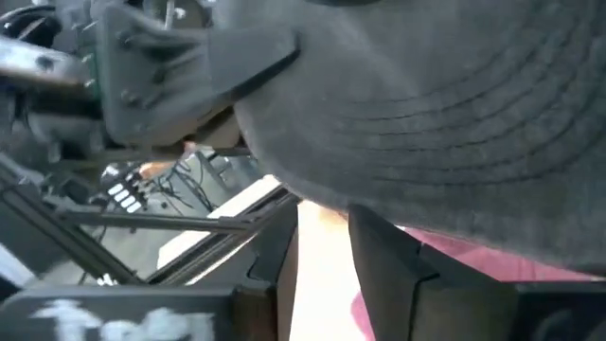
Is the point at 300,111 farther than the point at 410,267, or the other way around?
the point at 300,111

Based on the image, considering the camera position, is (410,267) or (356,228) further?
(356,228)

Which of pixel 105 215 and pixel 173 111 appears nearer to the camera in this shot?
pixel 173 111

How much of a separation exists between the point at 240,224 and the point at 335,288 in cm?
24.3

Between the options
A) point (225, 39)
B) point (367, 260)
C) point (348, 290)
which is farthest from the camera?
point (348, 290)

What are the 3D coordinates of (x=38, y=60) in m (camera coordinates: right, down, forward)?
(-0.101, -0.042, 0.117)

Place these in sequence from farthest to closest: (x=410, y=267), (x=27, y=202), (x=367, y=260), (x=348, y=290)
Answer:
(x=27, y=202) → (x=348, y=290) → (x=367, y=260) → (x=410, y=267)

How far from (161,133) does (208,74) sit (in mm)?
33

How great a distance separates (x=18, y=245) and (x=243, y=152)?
1.491 feet

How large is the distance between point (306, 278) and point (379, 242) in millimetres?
380

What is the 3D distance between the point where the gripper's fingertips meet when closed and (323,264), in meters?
0.350

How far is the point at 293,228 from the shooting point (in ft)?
0.279

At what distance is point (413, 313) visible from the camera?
0.064 meters

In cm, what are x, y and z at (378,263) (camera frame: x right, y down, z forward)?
(2.0, 2.5, 8.1)

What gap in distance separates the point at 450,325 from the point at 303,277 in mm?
408

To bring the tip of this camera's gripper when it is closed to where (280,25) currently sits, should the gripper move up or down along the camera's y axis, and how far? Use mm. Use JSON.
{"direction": "up", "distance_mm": 75}

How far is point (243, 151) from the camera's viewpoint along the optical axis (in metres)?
0.205

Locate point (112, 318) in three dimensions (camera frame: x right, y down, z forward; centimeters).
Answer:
(-2.1, 1.6, 3.4)

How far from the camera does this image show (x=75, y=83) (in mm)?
123

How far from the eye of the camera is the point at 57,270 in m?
0.471

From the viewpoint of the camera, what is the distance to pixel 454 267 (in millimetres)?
65

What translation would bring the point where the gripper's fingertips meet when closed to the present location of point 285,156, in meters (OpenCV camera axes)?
(-0.018, -0.024, 0.035)

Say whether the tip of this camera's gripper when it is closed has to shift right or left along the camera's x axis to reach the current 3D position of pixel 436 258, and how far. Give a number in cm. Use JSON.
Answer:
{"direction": "right", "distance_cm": 2.0}

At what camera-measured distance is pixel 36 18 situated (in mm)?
174

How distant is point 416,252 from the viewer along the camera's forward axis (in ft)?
0.234

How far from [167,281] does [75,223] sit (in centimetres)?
19.2

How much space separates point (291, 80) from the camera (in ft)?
0.439
